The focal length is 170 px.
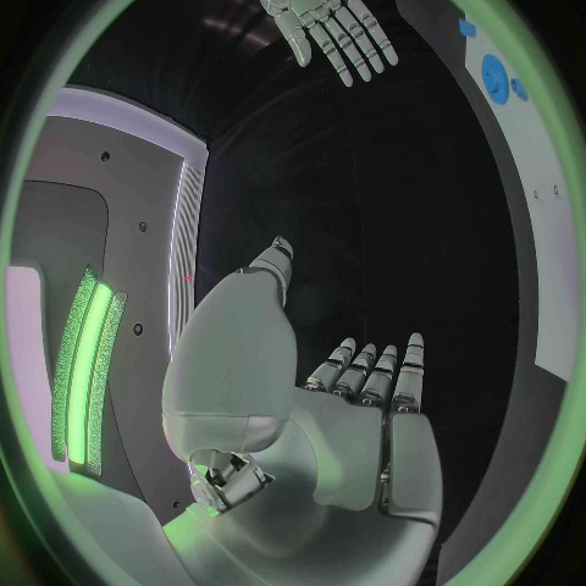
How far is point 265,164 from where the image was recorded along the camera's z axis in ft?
2.816

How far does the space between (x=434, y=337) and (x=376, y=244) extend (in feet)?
1.053

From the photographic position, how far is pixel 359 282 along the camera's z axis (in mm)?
580

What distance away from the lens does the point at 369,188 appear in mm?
568

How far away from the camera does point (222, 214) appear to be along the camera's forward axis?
1051 millimetres

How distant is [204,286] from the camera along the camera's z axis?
1.122 metres

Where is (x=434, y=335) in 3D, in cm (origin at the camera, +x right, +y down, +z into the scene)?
(42.4, 10.2, 40.2)

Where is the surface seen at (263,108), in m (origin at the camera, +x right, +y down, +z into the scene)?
(-0.243, -1.096, 0.922)

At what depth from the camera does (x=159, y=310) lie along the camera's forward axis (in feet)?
3.305

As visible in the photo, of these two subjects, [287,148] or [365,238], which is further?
[287,148]

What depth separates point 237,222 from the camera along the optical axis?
0.954m

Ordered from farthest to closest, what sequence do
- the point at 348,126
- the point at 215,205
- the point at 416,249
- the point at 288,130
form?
the point at 215,205
the point at 288,130
the point at 348,126
the point at 416,249

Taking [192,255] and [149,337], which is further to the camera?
[192,255]

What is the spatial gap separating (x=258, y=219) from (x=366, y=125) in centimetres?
66.7

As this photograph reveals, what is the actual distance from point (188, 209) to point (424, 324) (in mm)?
1704

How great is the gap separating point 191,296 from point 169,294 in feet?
0.595

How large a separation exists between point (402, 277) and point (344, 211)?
0.302m

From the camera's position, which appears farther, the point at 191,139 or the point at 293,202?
the point at 191,139

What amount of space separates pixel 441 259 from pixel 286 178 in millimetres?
738

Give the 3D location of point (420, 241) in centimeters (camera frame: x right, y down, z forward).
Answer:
(41.8, -14.2, 45.8)

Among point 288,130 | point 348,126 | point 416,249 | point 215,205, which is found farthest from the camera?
point 215,205

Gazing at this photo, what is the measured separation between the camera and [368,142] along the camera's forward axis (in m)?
0.565

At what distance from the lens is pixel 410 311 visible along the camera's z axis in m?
0.452
